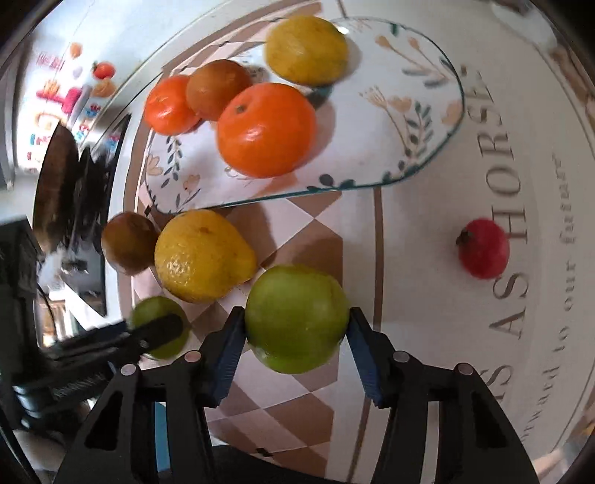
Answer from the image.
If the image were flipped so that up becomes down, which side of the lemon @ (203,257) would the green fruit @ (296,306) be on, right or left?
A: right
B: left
A: right
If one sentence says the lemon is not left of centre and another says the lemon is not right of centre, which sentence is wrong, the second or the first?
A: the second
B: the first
B: the first
